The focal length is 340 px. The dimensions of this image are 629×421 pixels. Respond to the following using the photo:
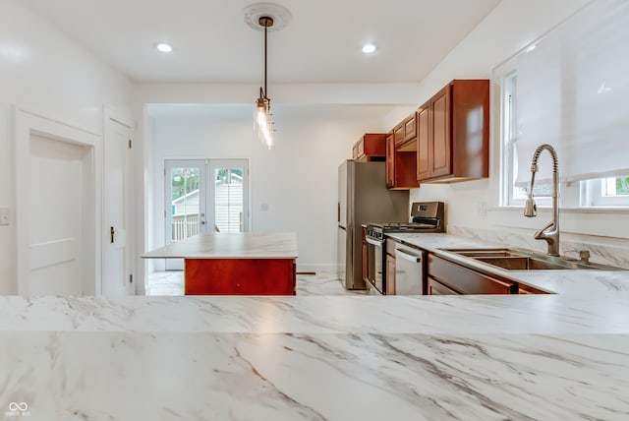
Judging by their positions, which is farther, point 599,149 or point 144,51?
point 144,51

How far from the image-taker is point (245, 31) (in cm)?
282

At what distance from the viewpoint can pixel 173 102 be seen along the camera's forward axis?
13.3 ft

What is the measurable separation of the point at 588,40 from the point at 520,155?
0.76 metres

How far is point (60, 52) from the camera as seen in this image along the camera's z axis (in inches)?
110

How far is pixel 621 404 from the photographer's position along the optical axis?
470mm

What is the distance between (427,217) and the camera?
368cm

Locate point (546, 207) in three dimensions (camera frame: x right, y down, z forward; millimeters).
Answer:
(1412, -21, 2055)

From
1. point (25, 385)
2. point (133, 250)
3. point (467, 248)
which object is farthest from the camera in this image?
point (133, 250)

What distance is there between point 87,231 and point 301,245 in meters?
3.23

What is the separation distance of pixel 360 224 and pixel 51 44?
3.56m

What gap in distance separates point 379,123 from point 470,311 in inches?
212

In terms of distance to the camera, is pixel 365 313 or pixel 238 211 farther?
pixel 238 211

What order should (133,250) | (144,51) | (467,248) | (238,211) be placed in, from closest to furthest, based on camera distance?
1. (467,248)
2. (144,51)
3. (133,250)
4. (238,211)

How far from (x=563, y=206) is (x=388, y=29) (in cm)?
187

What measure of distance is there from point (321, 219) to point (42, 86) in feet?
13.2

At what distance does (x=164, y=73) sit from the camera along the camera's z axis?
373 cm

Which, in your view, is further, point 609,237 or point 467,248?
point 467,248

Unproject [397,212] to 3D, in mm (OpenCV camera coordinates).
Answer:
(1129, 33, 4598)

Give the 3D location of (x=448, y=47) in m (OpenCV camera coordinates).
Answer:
(1.23, -1.50, 3.11)

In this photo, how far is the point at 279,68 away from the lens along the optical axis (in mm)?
3545

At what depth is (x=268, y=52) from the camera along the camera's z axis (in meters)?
3.19

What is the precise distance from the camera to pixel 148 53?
127 inches
